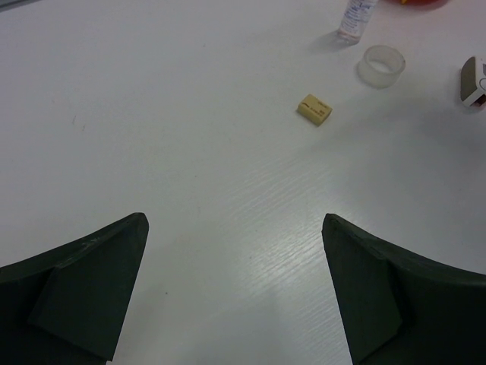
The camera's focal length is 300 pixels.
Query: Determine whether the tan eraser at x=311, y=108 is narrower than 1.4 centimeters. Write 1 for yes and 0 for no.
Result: 0
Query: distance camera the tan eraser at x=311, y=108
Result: 0.327 meters
